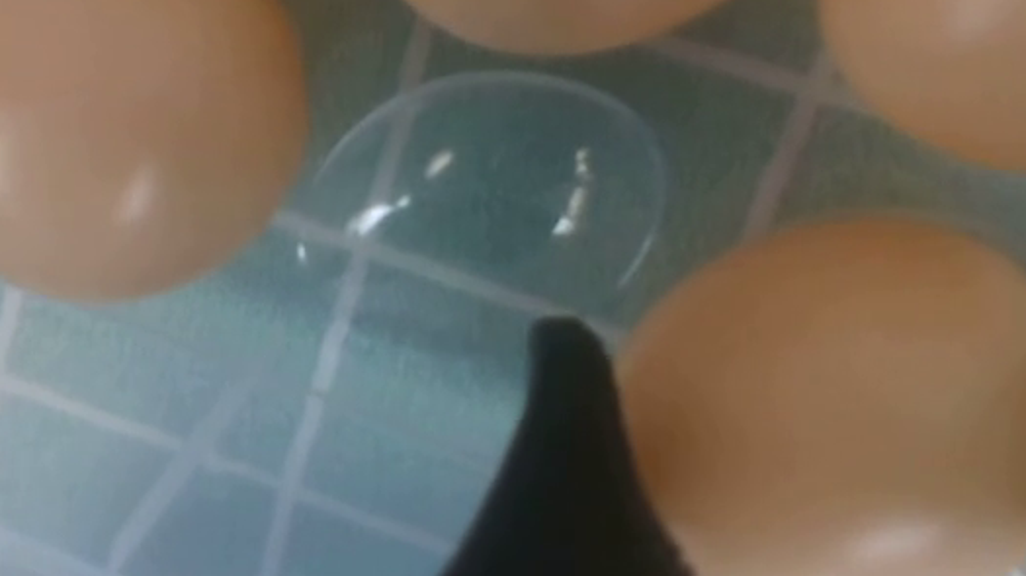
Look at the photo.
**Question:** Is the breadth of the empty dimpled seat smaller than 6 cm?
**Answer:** yes

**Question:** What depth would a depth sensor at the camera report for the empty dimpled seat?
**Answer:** The empty dimpled seat has a depth from the camera of 15.4 cm.

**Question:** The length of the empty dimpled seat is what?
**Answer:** A ruler laid along the empty dimpled seat would read about 4.4 cm.

